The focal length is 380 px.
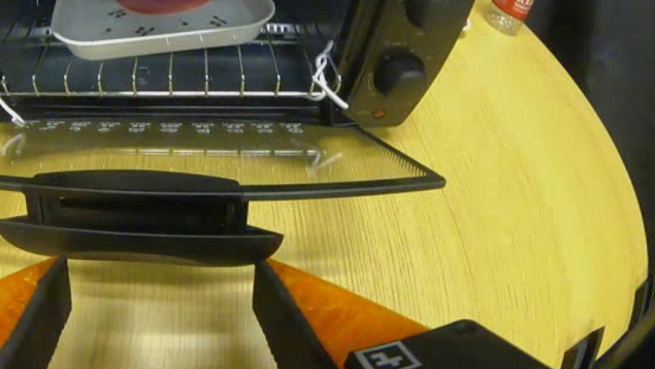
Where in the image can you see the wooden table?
(501,221)

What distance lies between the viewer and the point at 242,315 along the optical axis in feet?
0.653

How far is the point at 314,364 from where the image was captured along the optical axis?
0.315 feet

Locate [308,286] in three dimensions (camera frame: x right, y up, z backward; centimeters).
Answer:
(-0.4, -4.3, -13.8)

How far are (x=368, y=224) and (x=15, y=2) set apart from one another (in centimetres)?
29.6

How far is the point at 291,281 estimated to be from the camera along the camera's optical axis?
14.1 centimetres

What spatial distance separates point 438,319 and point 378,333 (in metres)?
0.157

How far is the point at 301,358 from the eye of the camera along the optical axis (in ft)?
0.346

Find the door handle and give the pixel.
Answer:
(140, 239)

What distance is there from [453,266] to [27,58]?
34.1 cm

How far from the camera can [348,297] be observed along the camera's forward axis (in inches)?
5.23

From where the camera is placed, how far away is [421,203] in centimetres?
28.4

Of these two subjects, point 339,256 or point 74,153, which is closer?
point 74,153

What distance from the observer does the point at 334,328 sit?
0.112m

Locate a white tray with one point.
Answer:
[110, 20]

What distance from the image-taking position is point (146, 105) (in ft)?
0.688

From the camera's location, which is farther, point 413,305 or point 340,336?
point 413,305

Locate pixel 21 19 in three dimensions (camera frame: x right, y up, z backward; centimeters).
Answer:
(-19.7, 12.4, -17.0)

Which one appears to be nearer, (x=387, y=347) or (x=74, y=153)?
(x=387, y=347)

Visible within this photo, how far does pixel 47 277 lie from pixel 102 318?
76 mm
